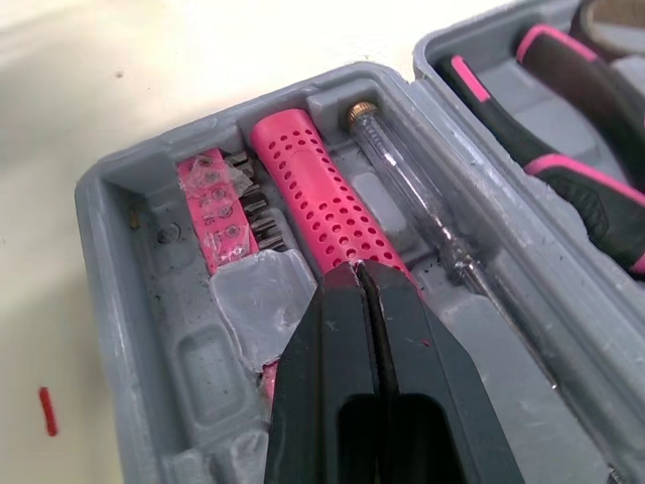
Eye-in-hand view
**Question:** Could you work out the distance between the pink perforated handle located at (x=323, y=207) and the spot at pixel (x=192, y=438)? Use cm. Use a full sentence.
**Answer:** The spot at pixel (x=192, y=438) lies at a distance from the pink perforated handle located at (x=323, y=207) of about 7.1cm.

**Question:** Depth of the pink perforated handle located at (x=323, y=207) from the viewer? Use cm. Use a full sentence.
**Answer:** The pink perforated handle located at (x=323, y=207) lies at roughly 11.9cm from the camera.

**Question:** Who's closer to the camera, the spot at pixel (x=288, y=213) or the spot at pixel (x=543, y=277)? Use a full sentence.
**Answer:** Of the spot at pixel (x=288, y=213) and the spot at pixel (x=543, y=277), nearest the camera position is the spot at pixel (x=543, y=277).

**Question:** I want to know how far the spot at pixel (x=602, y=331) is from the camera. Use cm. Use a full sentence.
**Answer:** From where the picture was taken, the spot at pixel (x=602, y=331) is about 9.0cm away.

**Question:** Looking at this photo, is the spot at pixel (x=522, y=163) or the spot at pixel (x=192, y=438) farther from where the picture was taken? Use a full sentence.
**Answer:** Comparing the spot at pixel (x=192, y=438) and the spot at pixel (x=522, y=163), the more distant object is the spot at pixel (x=522, y=163).

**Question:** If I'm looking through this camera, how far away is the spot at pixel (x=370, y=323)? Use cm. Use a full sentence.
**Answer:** Seen from the camera, the spot at pixel (x=370, y=323) lies at a depth of 7.0cm.

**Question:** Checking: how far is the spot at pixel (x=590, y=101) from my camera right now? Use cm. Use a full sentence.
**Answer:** The photo places the spot at pixel (x=590, y=101) at a depth of 13.6cm.

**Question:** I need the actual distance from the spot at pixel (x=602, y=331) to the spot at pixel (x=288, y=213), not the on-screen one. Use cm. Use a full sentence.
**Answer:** The straight-line distance between the spot at pixel (x=602, y=331) and the spot at pixel (x=288, y=213) is 9.1cm.

